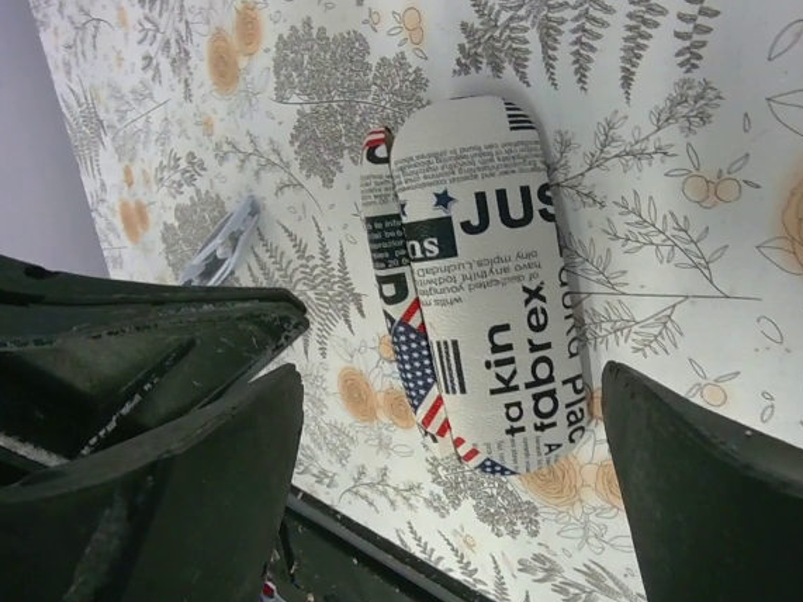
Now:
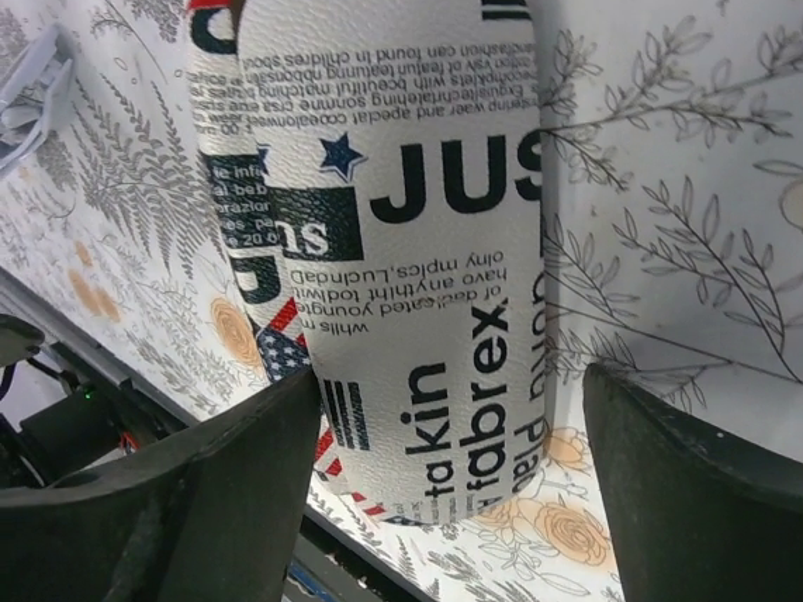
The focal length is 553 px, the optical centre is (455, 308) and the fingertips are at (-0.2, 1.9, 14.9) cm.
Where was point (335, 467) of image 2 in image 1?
[445, 426]
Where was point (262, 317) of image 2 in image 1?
[397, 313]
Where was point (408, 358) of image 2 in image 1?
[487, 319]
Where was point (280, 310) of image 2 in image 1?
[408, 307]
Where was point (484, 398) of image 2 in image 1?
[537, 351]
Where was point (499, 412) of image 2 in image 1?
[549, 364]
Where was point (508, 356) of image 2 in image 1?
[549, 321]
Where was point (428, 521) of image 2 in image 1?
[509, 466]
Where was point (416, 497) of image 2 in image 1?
[500, 435]
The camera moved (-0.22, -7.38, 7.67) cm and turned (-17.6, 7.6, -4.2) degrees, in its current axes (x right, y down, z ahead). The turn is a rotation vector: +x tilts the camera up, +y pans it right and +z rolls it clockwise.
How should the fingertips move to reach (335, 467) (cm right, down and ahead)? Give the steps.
Same point in image 1: (445, 426)
Lens distortion: small
With the camera's turn undone = (445, 426) rotated by (17.6, -7.6, 4.2) degrees = (369, 251)
Parallax in y = 251 - 467 = -216 px
Pixels from centre = 251 - 308 = -57 px
Depth = (focal length × move down - pixels from centre × move ahead) / parallax = (553 × (-7.38) - (-57) × 7.67) / (-216) = (-4081.14 - (-437.19)) / (-216) = -3643.95 / (-216) = 16.9 cm
Right of the camera = (x - centre x) × depth / focal length = (335 - 455) × 16.9 / 553 = -3.7 cm
Down from the camera = (y - centre y) × depth / focal length = (467 - 308) × 16.9 / 553 = 4.9 cm
Offset = (right, down, depth) - fingertips = (-3.7, 4.9, 16.9) - (-0.2, 1.9, 14.9) = (-3.5, 3.0, 2.0) cm
Is that point where the fingertips would close? no
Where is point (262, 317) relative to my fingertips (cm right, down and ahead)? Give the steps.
Same point in image 1: (397, 313)
Lens distortion: small
With the camera's turn undone = (397, 313) rotated by (17.6, -7.6, 4.2) degrees = (322, 128)
Parallax in y = 128 - 317 = -189 px
Pixels from centre = 128 - 308 = -180 px
Depth = (focal length × move down - pixels from centre × move ahead) / parallax = (553 × (-7.38) - (-180) × 7.67) / (-189) = (-4081.14 - (-1380.6)) / (-189) = -2700.54 / (-189) = 14.3 cm
Right of the camera = (x - centre x) × depth / focal length = (262 - 455) × 14.3 / 553 = -5.0 cm
Down from the camera = (y - centre y) × depth / focal length = (317 - 308) × 14.3 / 553 = 0.2 cm
Offset = (right, down, depth) - fingertips = (-5.0, 0.2, 14.3) - (-0.2, 1.9, 14.9) = (-4.8, -1.7, -0.6) cm
Is that point where the fingertips would close? maybe
